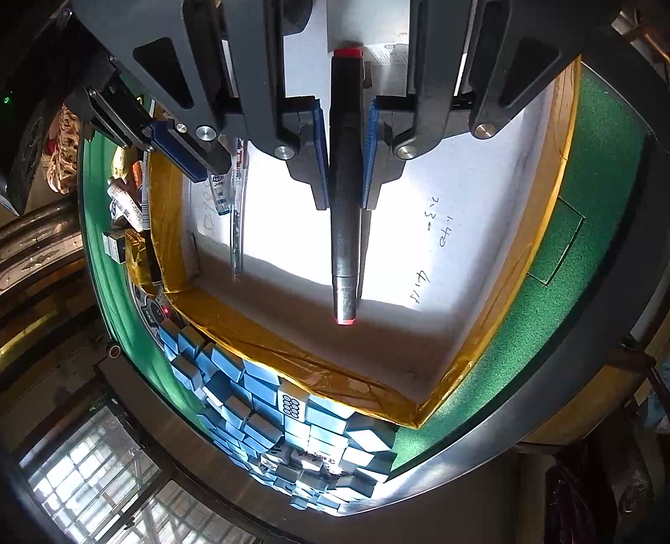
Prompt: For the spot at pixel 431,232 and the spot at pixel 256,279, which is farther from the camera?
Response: The spot at pixel 256,279.

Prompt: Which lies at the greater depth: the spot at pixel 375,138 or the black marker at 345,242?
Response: The black marker at 345,242.

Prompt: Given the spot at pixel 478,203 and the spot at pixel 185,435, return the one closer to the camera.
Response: The spot at pixel 478,203.

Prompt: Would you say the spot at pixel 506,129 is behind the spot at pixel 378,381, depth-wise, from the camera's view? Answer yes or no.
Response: No.

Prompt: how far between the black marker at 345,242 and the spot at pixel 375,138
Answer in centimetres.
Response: Roughly 6.2 cm.

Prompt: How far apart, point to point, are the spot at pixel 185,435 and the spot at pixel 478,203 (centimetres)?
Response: Roughly 149.4 cm.

